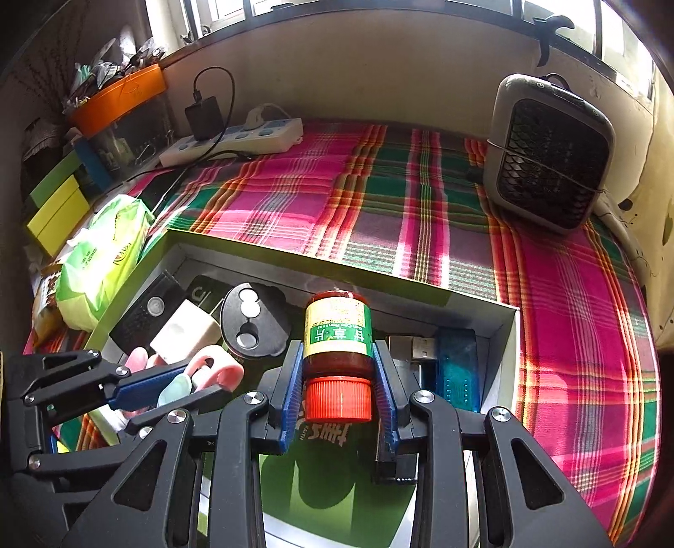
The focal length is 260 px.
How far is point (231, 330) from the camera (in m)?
0.128
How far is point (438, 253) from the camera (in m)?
0.178
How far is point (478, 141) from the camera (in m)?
0.293
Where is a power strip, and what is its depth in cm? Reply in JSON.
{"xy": [277, 135], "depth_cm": 28.6}
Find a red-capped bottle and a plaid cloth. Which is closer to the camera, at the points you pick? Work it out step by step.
Red-capped bottle: at (338, 366), depth ≈ 9.6 cm
Plaid cloth: at (380, 198), depth ≈ 22.0 cm
Depths: 9.6 < 22.0
Closer: red-capped bottle
